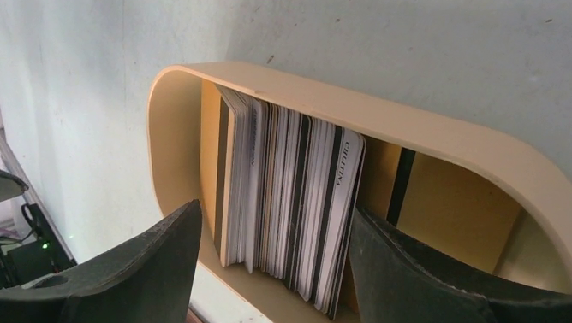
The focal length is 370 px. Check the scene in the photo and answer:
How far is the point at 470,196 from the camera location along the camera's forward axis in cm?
12.1

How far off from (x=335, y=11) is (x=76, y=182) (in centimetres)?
42.3

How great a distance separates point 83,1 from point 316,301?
309 mm

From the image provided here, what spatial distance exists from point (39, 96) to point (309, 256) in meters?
0.47

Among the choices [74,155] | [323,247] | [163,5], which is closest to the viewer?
[323,247]

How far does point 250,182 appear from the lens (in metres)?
0.16

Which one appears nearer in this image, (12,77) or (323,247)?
(323,247)

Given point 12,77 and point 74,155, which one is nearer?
point 74,155

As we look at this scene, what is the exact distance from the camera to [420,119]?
12.3 cm

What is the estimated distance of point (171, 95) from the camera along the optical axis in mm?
186

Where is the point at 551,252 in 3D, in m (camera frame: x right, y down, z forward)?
(0.078, 0.027, 0.109)

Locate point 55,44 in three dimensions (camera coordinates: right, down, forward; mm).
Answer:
(-243, -123, 381)

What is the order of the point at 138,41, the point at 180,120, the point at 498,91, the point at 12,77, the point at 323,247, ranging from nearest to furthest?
the point at 498,91
the point at 323,247
the point at 180,120
the point at 138,41
the point at 12,77

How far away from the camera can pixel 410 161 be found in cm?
13.1

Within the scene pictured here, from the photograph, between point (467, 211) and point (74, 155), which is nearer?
point (467, 211)

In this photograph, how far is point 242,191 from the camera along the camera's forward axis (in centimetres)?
15.9

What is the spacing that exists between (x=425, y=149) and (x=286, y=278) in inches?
3.92

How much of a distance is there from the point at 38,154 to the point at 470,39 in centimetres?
62.0

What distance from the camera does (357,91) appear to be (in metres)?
0.15

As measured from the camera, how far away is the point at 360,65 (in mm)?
150

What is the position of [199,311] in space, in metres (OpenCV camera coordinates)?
(-0.074, 0.128, 0.310)

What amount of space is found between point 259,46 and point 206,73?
43 millimetres

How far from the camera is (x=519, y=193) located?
0.271 ft
